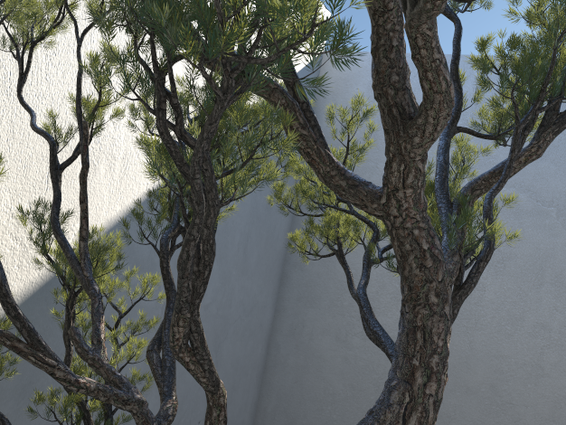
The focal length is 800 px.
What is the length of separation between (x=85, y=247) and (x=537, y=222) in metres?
3.10

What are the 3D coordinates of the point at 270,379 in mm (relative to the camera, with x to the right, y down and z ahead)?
(-78, 1065, 5040)

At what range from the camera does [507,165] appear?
2.06m

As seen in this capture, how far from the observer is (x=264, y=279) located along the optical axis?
16.2ft

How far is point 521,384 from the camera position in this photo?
4.41m

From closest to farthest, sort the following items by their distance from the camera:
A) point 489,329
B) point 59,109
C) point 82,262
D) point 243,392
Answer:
1. point 82,262
2. point 59,109
3. point 489,329
4. point 243,392

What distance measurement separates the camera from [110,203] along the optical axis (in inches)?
138

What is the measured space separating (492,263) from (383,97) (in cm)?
306

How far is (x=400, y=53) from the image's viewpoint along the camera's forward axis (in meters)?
1.78

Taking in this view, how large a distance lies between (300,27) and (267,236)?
12.7ft

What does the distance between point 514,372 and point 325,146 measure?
2.98 meters

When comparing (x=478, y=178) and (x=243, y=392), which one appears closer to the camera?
(x=478, y=178)

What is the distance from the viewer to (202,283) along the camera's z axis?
160cm

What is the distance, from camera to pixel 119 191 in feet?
11.7

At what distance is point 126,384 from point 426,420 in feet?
2.47

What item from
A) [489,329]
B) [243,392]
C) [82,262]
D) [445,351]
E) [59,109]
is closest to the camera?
[445,351]

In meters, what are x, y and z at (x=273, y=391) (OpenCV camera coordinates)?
(-0.06, 1.14, 5.02)

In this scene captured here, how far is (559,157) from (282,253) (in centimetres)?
175

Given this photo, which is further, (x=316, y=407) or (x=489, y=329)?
(x=316, y=407)

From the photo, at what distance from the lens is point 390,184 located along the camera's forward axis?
184 cm

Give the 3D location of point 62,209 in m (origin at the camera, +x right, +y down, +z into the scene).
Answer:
(-0.89, -0.01, 3.24)

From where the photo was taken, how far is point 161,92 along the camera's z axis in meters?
1.46

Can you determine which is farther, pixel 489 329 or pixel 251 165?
pixel 489 329
